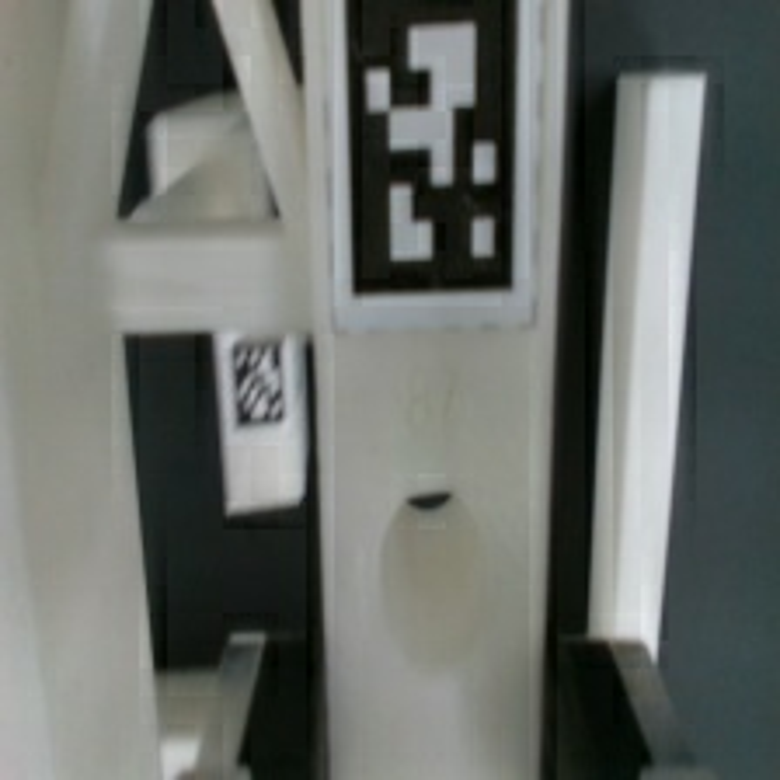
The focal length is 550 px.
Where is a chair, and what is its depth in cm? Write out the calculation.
Location: (645, 349)
Edge pixels: (605, 360), (681, 365)
Apparent size = sqrt((681 - 605)^2 + (365 - 360)^2) = 76 px
Physical size: about 3.0 cm
Distance from the camera = focal length * physical size / apparent size = 550 * 3.0 / 76 = 21.7 cm
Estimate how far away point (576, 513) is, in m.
0.266
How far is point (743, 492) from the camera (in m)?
0.266
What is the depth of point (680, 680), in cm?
28.5
